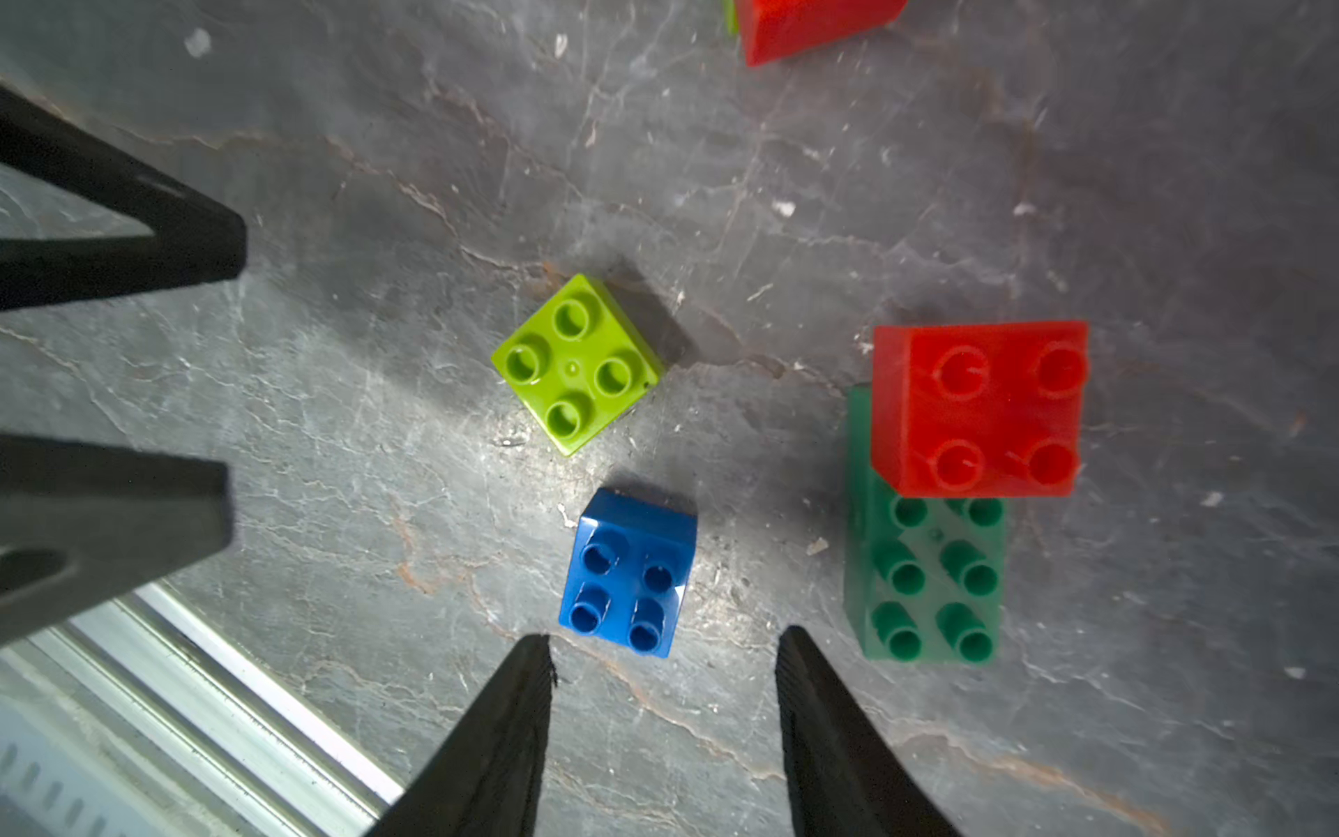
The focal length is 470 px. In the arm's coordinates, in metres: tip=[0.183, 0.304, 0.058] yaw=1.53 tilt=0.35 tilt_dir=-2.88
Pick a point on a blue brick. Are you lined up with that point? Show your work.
Blue brick: pixel (630, 568)
Where the gripper would land: (674, 600)
Gap right in the picture ≈ -0.012 m
Gap up in the picture ≈ 0.008 m
Picture right, in the arm's axes = (cos(yaw), sin(yaw)) = (cos(1.53), sin(1.53)) = (0.041, 0.999)
Picture up, in the arm's axes = (-sin(yaw), cos(yaw)) = (-0.999, 0.041)
Move = gap right × picture right + gap up × picture up = -0.012 × (0.041, 0.999) + 0.008 × (-0.999, 0.041) = (-0.008, -0.012) m
Goal = tip + move = (0.183, 0.304) + (-0.008, -0.012) = (0.175, 0.292) m
Length of the move = √((-0.008)² + (-0.012)²) = 0.014 m
Lined up (within 0.02 m)? 0.014 < 0.02, so yes
